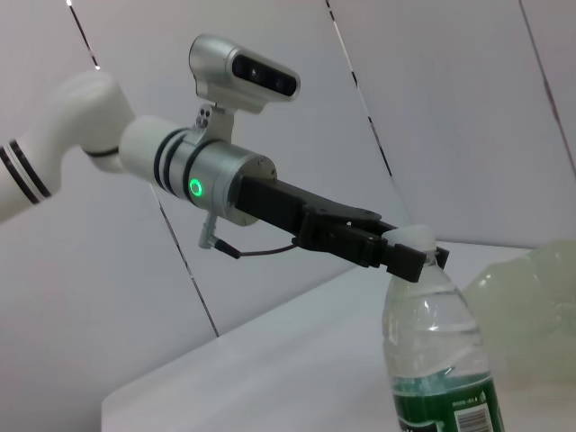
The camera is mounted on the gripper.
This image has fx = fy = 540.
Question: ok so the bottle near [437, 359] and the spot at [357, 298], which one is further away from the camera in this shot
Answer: The spot at [357, 298].

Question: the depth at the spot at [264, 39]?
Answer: 0.924 m.

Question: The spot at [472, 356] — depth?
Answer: 0.328 m.

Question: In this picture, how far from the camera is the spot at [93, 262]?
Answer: 0.867 m.

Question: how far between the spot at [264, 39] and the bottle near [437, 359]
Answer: 0.722 m.

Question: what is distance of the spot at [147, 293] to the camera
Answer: 0.894 m.

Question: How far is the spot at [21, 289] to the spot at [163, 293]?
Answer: 0.210 m.

